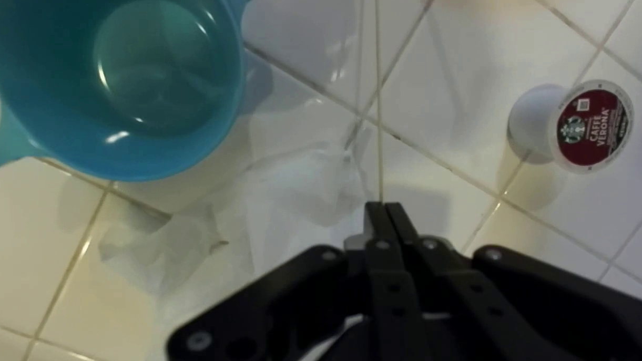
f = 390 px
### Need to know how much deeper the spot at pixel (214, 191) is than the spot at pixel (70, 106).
by 53 millimeters

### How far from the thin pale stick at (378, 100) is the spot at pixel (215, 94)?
Best guess: 95 millimeters.

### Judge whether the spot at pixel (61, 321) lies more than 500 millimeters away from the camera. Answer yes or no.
no

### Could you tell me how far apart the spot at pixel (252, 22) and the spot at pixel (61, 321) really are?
Best guess: 217 millimeters.

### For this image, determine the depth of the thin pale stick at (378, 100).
The thin pale stick at (378, 100) sits about 233 millimeters away.

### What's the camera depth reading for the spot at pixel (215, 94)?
216 millimeters, roughly.

